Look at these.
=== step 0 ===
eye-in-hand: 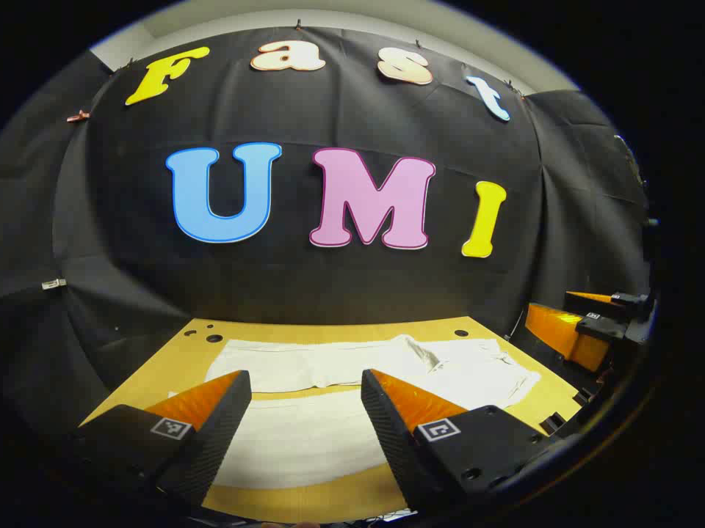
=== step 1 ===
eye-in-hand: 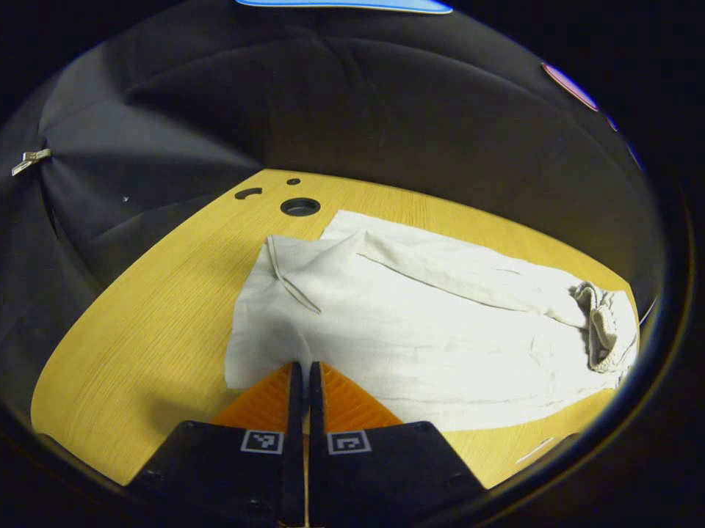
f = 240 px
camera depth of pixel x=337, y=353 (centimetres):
15
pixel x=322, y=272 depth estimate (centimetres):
20
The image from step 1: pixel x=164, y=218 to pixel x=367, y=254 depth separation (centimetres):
21
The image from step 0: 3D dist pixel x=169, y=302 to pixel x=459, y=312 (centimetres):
107
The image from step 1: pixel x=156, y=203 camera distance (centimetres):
41
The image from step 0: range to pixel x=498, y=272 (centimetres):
78
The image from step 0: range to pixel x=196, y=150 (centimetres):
46
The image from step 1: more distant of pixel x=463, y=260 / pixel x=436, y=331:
pixel x=463, y=260
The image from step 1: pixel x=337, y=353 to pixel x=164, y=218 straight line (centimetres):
58
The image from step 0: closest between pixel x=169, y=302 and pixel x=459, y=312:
pixel x=169, y=302
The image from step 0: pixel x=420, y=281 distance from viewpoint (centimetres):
74
